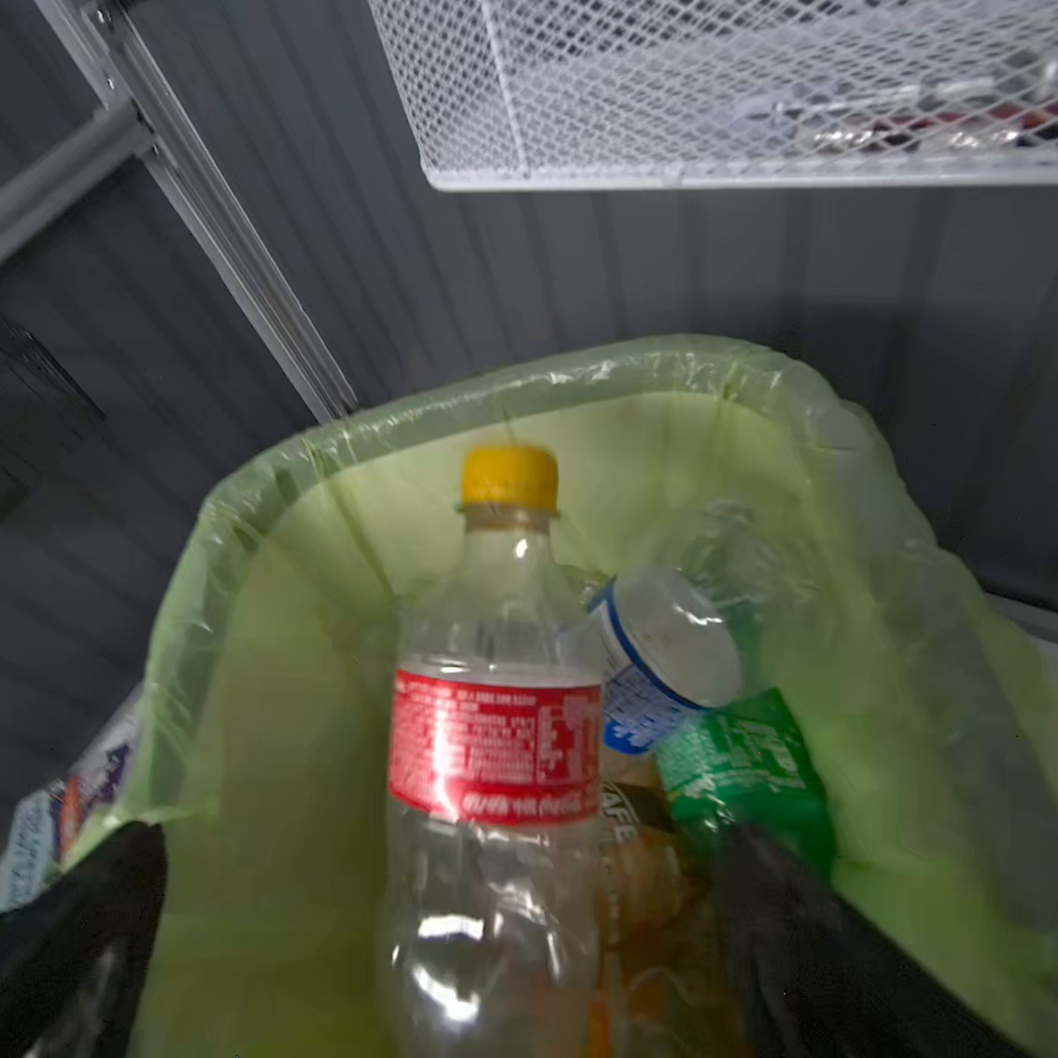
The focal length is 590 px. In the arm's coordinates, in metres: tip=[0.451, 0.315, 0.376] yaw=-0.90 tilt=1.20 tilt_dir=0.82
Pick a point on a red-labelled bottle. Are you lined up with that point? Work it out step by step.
Red-labelled bottle: pixel (496, 733)
Going straight down, the gripper lands at: (607, 974)
Error right in the picture ≈ -0.004 m
Error up in the picture ≈ 0.042 m
Picture right, in the arm's axes = (cos(yaw), sin(yaw)) = (cos(-0.90), sin(-0.90)) = (0.622, -0.783)
Picture up, in the arm's axes = (-sin(yaw), cos(yaw)) = (0.783, 0.622)
Move = error right * picture right + error up * picture up = -0.004 * (0.622, -0.783) + 0.042 * (0.783, 0.622) = (0.030, 0.029) m
Goal = tip + move = (0.451, 0.315) + (0.030, 0.029) = (0.481, 0.344) m
Distance to move = sqrt(0.030^2 + 0.029^2) = 0.042 m
Lined up (within 0.02 m)? 0.042 >= 0.02, so no
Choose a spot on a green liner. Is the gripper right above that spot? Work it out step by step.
Green liner: pixel (911, 595)
Going straight down, the gripper lands at: (607, 974)
Error right in the picture ≈ 0.104 m
Error up in the picture ≈ 0.059 m
Picture right, in the arm's axes = (cos(yaw), sin(yaw)) = (cos(-0.90), sin(-0.90)) = (0.622, -0.783)
Picture up, in the arm's axes = (-sin(yaw), cos(yaw)) = (0.783, 0.622)
Move = error right * picture right + error up * picture up = 0.104 * (0.622, -0.783) + 0.059 * (0.783, 0.622) = (0.111, -0.045) m
Goal = tip + move = (0.451, 0.315) + (0.111, -0.045) = (0.562, 0.270) m
Distance to move = sqrt(0.111^2 + (-0.045)^2) = 0.120 m
Lined up (within 0.02 m)? 0.120 >= 0.02, so no
